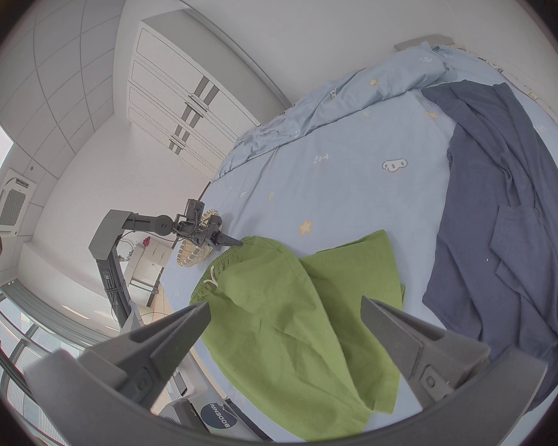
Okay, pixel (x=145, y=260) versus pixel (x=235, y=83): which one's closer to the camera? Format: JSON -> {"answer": "pixel (x=235, y=83)"}
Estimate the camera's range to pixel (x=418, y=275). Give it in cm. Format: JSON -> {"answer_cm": 17.3}
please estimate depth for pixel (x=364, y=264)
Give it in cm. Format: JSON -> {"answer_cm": 21.2}
